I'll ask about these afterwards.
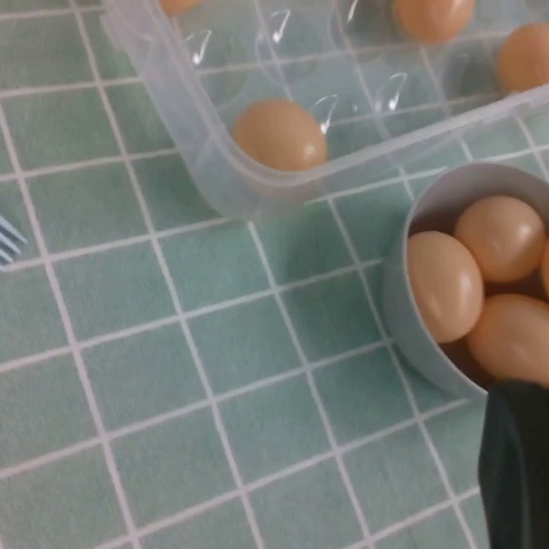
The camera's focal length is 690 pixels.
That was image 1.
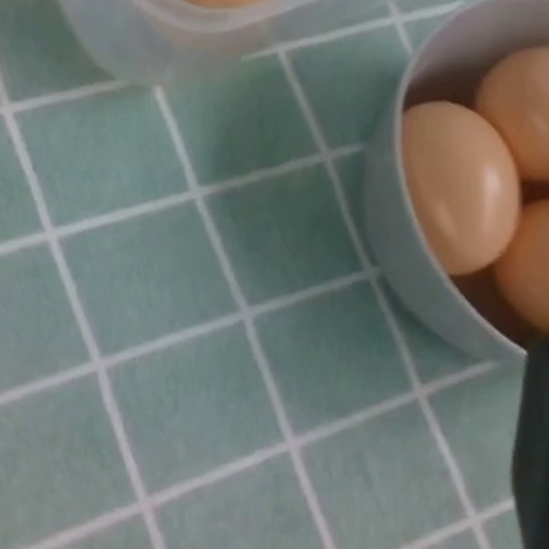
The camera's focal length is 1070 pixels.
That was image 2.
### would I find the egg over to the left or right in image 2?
Right.

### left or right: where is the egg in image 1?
Right.

